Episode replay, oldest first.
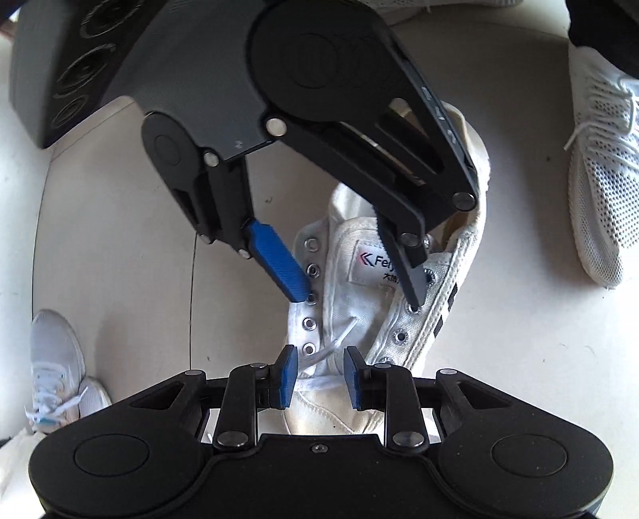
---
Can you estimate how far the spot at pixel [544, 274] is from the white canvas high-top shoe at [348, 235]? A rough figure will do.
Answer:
Somewhere around 134 mm.
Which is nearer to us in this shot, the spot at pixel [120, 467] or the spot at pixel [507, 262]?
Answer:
That would be the spot at pixel [120, 467].
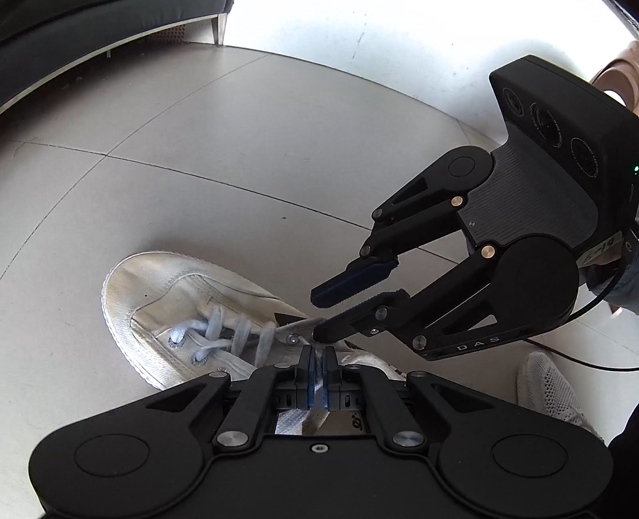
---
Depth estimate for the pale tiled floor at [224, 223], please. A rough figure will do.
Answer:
Approximately 294 mm.
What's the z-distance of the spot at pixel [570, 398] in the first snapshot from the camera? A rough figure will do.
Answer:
The spot at pixel [570, 398] in the first snapshot sits about 150 mm away.
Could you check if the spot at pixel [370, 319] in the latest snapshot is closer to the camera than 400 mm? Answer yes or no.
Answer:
Yes
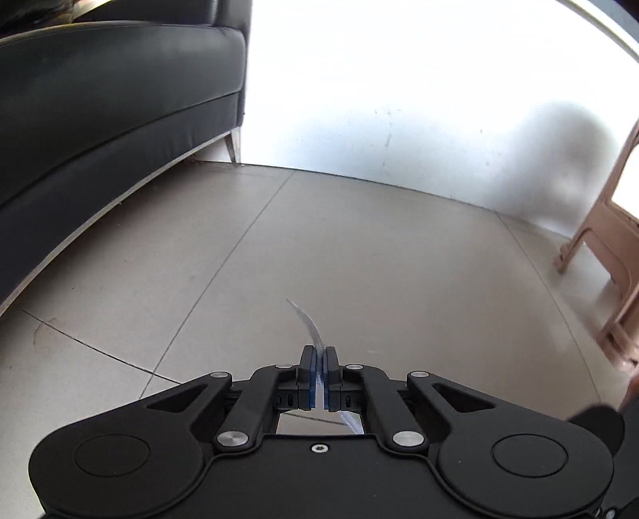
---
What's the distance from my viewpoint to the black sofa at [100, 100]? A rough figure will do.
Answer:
Roughly 270 mm.
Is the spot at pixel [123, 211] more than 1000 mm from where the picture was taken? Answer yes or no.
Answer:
No
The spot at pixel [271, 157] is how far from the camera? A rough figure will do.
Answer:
I'd estimate 789 mm.
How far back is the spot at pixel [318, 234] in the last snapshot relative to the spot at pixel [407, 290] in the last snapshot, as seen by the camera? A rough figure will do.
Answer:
Around 95 mm deeper.
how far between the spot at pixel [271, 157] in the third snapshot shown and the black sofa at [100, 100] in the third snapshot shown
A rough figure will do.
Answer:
Roughly 552 mm in a straight line.
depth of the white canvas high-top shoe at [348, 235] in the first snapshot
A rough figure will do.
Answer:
Approximately 151 mm.
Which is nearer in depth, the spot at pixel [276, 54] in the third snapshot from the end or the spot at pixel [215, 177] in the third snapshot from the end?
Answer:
The spot at pixel [276, 54] in the third snapshot from the end is closer.
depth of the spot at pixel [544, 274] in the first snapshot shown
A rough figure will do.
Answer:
About 164 mm.
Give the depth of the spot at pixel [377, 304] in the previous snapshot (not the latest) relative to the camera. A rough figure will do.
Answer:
Roughly 138 mm.
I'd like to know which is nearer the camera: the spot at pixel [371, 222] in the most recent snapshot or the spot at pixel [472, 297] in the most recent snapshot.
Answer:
The spot at pixel [472, 297] in the most recent snapshot, it seems.
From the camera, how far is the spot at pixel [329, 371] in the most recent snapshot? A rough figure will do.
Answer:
It's about 106 mm away.
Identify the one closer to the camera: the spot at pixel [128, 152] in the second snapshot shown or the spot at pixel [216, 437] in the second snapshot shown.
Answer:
I'd say the spot at pixel [216, 437] in the second snapshot shown.
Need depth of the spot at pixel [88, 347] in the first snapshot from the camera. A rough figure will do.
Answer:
Approximately 361 mm.
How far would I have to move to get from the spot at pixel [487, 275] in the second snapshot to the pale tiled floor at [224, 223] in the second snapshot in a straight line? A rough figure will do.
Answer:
It's about 257 mm.
